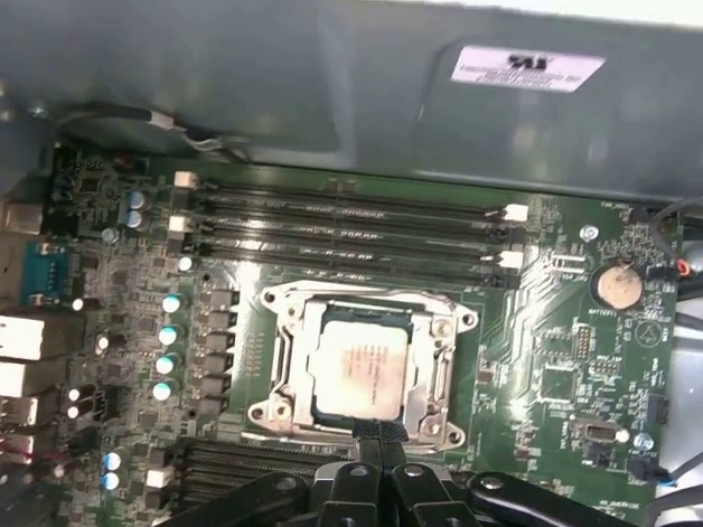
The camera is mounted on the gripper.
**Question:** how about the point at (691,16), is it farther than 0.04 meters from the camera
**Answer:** Yes

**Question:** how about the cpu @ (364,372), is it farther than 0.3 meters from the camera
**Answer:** No

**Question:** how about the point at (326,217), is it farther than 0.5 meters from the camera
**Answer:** No

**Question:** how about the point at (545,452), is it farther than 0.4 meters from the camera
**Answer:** No

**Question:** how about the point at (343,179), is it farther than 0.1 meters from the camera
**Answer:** Yes

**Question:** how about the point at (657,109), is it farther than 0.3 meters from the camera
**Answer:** No

